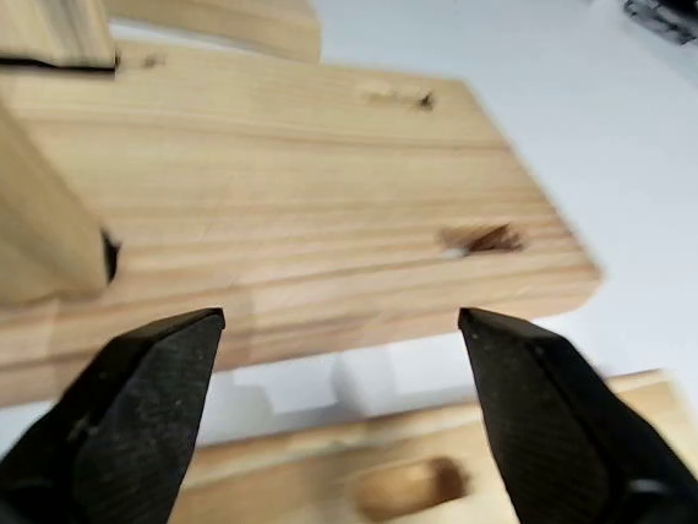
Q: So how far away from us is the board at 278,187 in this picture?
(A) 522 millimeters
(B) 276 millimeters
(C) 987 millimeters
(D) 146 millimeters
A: (D) 146 millimeters
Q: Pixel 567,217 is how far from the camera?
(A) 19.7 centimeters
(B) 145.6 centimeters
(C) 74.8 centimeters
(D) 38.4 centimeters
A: (A) 19.7 centimeters
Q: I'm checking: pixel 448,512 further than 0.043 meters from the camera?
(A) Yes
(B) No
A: (A) Yes
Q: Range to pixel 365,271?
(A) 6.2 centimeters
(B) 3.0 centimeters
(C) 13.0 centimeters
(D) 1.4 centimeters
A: (C) 13.0 centimeters
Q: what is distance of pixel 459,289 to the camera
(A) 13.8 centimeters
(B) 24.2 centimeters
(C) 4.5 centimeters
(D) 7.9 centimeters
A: (A) 13.8 centimeters
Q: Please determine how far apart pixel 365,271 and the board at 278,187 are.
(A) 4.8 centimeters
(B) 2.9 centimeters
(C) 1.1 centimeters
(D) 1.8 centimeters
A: (A) 4.8 centimeters
